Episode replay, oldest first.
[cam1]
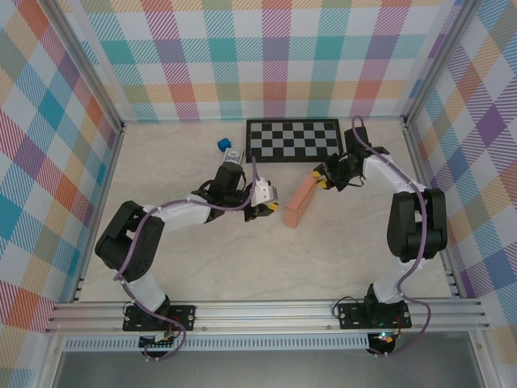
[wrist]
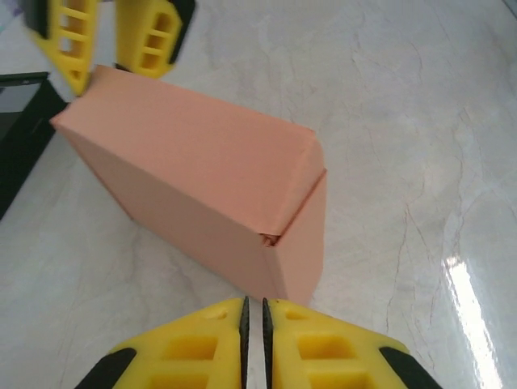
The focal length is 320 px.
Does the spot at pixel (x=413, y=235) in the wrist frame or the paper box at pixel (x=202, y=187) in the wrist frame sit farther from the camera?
the spot at pixel (x=413, y=235) in the wrist frame
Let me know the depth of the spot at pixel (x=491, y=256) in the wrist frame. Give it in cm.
20 cm
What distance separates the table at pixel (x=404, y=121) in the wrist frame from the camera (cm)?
28 cm
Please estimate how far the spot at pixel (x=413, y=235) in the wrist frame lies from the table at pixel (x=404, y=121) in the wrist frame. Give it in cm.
11 cm
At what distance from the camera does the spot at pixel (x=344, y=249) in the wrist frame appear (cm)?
22 cm
